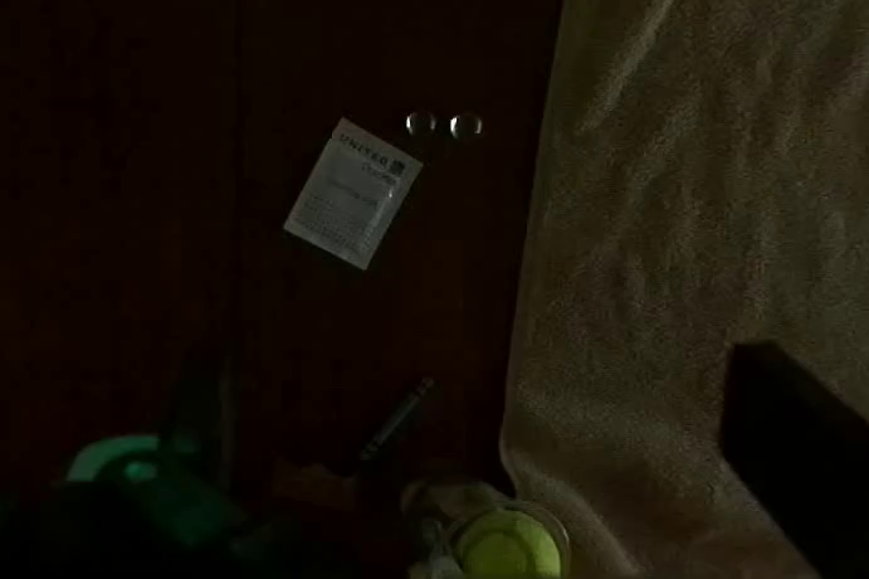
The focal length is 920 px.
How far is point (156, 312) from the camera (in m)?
0.584
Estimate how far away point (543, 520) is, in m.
0.555
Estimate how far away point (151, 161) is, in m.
0.563
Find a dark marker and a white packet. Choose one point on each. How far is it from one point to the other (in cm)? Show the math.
Dark marker: at (396, 419), depth ≈ 63.5 cm
White packet: at (354, 193), depth ≈ 59.5 cm
Offset in the image plane ≈ 15.6 cm
Depth offset = 63.5 - 59.5 = 4.0 cm
Distance = sqrt(offset in the image plane^2 + depth offset^2) = sqrt(15.6^2 + 4.0^2) = 16.1 cm
